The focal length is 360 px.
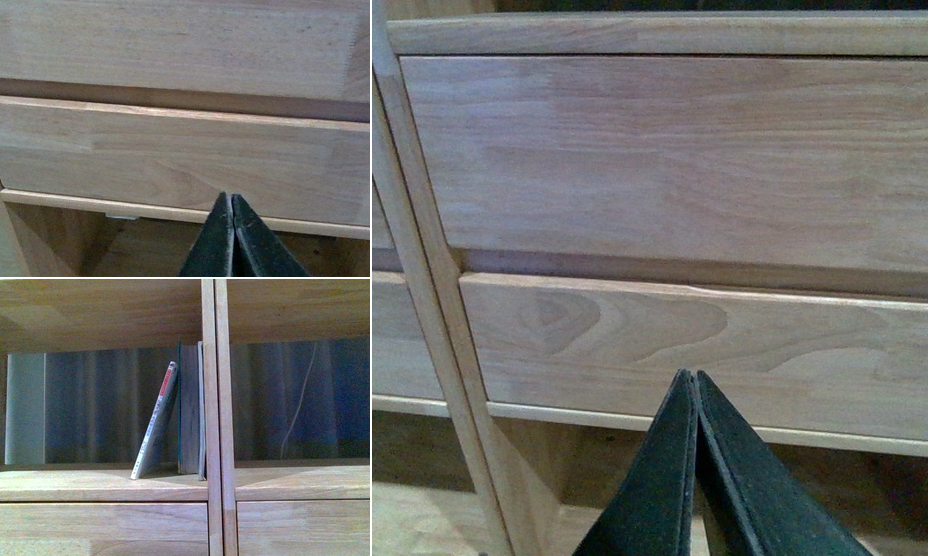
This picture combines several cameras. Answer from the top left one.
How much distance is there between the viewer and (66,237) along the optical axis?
68.5 cm

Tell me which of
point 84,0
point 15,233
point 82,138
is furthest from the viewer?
point 15,233

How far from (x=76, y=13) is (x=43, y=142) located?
15.9 cm

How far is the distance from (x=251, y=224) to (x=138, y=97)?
301 mm

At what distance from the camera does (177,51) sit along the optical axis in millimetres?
327

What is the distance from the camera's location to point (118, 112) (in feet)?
1.226

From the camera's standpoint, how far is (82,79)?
1.179 feet

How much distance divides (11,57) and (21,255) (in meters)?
0.321

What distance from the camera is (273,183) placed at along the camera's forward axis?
396 millimetres

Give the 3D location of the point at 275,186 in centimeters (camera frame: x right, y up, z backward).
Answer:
(10.0, -5.2, -39.8)

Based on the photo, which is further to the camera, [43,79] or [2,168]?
[2,168]

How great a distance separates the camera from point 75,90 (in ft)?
1.246

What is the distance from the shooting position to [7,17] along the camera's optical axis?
1.097 feet

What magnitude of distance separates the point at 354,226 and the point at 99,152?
1.000ft

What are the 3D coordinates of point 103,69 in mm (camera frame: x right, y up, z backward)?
(-79, 67, -349)

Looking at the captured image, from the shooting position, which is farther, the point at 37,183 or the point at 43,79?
the point at 37,183

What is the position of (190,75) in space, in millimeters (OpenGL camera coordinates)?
(5, 59, -339)

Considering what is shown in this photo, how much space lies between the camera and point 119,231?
0.868 m

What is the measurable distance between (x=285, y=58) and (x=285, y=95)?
37 mm

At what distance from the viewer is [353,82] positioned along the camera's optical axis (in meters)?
0.319

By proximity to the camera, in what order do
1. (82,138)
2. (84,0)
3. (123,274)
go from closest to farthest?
1. (84,0)
2. (82,138)
3. (123,274)

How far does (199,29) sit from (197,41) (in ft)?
0.039

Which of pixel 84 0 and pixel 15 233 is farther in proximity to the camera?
pixel 15 233
